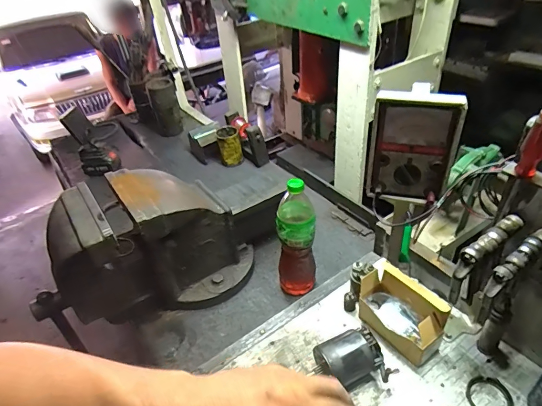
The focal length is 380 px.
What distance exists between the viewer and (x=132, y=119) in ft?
5.023

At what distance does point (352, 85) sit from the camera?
100.1 cm

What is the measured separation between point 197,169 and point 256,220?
450mm

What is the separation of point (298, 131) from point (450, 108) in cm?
142.0

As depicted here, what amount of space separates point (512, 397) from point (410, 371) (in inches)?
5.90

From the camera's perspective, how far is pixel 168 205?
2.239 feet

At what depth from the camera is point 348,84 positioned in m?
1.021

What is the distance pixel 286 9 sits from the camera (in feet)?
3.595

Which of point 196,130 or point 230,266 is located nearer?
point 230,266

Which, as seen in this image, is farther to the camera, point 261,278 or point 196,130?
point 196,130

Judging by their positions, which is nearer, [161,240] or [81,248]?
[81,248]

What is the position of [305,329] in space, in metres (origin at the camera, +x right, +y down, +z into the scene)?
(0.065, 0.243, 0.727)

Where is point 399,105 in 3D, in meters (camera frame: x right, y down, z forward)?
(0.186, -0.142, 0.549)

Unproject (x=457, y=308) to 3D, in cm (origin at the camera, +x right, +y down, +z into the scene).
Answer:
(36.0, 20.3, 73.0)

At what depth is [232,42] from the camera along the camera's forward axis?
1606 millimetres

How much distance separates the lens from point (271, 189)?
0.919 meters

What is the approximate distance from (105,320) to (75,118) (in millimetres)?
676

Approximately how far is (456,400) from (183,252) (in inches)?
21.23

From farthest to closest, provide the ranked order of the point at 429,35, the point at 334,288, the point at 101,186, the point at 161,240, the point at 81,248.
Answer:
the point at 101,186, the point at 429,35, the point at 334,288, the point at 161,240, the point at 81,248

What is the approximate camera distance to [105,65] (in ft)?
7.945

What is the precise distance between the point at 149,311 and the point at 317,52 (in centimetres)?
97.3

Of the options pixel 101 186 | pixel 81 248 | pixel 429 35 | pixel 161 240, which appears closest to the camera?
pixel 81 248

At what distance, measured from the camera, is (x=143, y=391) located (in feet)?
1.041
